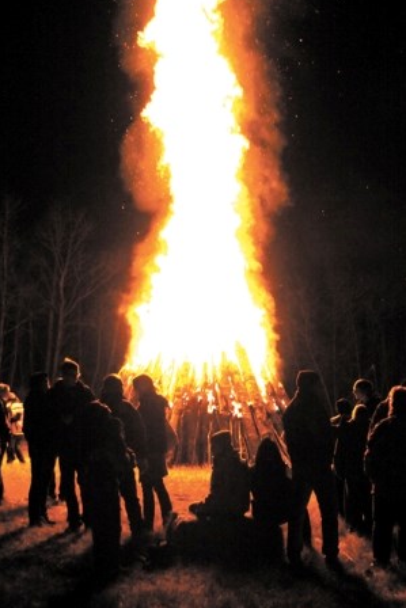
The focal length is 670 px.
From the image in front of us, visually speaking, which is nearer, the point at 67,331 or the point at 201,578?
the point at 201,578

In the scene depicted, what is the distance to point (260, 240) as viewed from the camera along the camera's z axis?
37.9 meters

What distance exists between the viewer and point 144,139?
18689 mm

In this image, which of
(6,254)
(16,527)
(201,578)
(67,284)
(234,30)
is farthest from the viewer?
(67,284)

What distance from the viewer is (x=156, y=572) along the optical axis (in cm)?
689

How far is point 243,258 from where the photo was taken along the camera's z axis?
52.5ft

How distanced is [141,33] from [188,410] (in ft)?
28.4

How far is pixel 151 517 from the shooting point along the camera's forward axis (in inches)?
342

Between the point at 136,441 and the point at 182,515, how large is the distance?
6.02 feet

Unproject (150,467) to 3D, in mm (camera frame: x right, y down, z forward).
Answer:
(-693, 2142, 8746)

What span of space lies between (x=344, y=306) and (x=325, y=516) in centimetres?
2898

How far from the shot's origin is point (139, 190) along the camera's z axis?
36.1 meters

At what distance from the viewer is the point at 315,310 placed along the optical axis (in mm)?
35959

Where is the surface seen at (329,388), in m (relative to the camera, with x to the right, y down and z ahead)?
(6.95, 4.67, 36.89)

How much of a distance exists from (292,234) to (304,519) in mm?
31106

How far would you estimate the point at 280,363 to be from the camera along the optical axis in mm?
36440

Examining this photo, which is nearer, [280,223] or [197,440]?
[197,440]

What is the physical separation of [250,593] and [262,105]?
12467mm

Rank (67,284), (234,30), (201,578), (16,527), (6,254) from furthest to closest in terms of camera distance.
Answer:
(67,284) > (6,254) > (234,30) > (16,527) > (201,578)

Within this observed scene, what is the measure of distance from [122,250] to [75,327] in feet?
18.8

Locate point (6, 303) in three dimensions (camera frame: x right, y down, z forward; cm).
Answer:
(-877, -3, 2965)

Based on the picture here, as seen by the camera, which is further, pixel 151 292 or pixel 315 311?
pixel 315 311

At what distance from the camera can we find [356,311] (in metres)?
36.4
